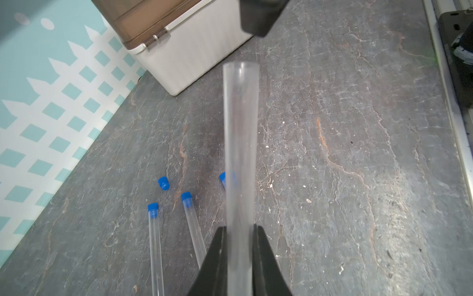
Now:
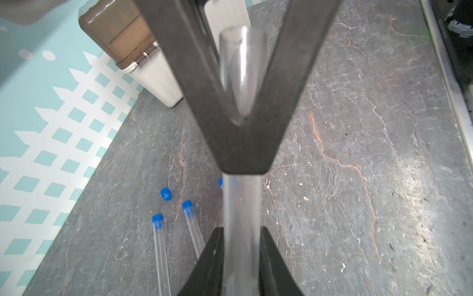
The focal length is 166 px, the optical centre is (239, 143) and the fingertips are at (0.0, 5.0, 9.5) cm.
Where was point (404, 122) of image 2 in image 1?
[407, 137]
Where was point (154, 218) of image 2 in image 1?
[150, 207]
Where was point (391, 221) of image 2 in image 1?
[390, 229]
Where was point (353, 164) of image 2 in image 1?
[356, 172]
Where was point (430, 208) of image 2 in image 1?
[427, 220]
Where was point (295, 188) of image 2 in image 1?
[298, 190]
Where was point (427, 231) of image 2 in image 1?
[423, 241]
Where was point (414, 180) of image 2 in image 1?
[413, 192]
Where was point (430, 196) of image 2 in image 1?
[428, 209]
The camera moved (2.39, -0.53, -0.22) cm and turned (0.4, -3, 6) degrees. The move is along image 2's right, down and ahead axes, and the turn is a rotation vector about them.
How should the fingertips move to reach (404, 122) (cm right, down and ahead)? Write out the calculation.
In image 1: (407, 137)
Lens distortion: small
Without the rotation = (407, 137) rotated by (-0.4, 3, -6) degrees = (424, 119)
Parallax in x = 424 - 404 = 20 px
Pixels from centre = 424 - 239 = 185 px
Depth = (focal length × move right - pixels from centre × move ahead) / parallax = (166 × 2.39 - 185 × (-0.22)) / 20 = (396.74 - (-40.7)) / 20 = 437.44 / 20 = 21.9 cm
Right of the camera ≈ 21.9 cm
Down from the camera ≈ -2.5 cm
From the fingertips = (right, down, depth) - fingertips = (21.9, -2.5, 21.9) - (0.0, 5.0, 9.5) = (21.9, -7.5, 12.4) cm
Between the fingers? no
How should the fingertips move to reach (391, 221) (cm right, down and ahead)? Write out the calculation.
In image 1: (390, 229)
Lens distortion: small
Without the rotation = (390, 229) rotated by (-0.4, 3, -6) degrees = (416, 217)
Parallax in x = 416 - 391 = 25 px
Pixels from centre = 416 - 239 = 177 px
Depth = (focal length × move right - pixels from centre × move ahead) / parallax = (166 × 2.39 - 177 × (-0.22)) / 25 = (396.74 - (-38.94)) / 25 = 435.68 / 25 = 17.4 cm
Right of the camera ≈ 16.0 cm
Down from the camera ≈ 7.7 cm
From the fingertips = (right, down, depth) - fingertips = (16.0, 7.7, 17.4) - (0.0, 5.0, 9.5) = (16.0, 2.7, 7.9) cm
Between the fingers? no
